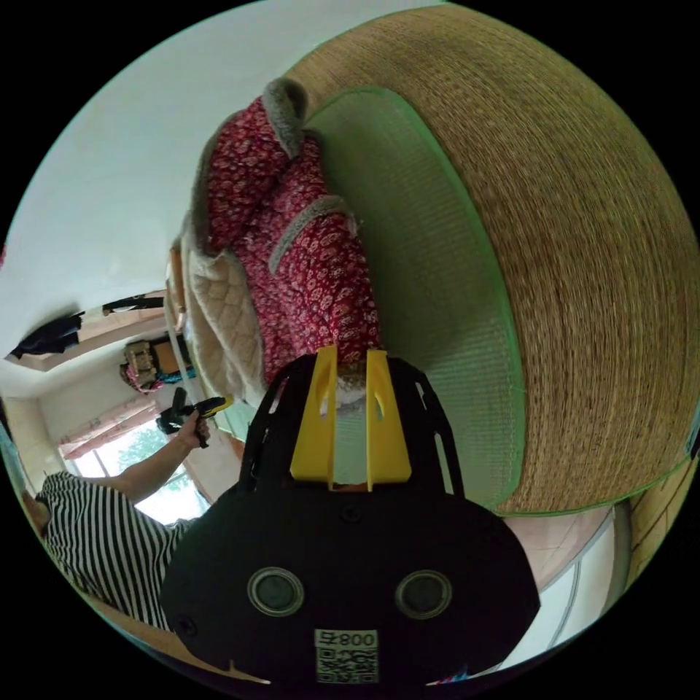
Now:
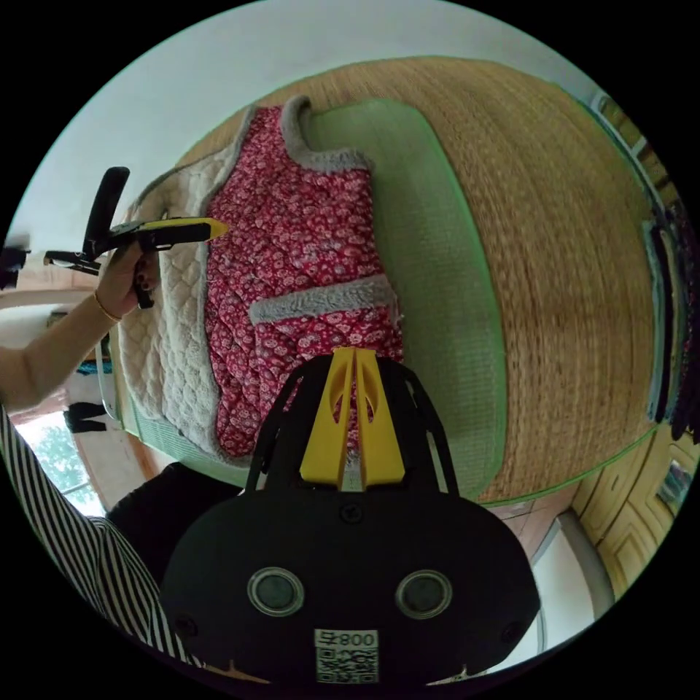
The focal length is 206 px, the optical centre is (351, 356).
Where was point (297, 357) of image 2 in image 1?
hidden
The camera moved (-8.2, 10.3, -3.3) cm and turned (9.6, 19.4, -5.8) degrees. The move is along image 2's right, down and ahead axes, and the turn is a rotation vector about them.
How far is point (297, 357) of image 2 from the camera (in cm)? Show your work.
Match in image 1: hidden, so can't triangulate
Estimated depth ≈ 20.5 cm
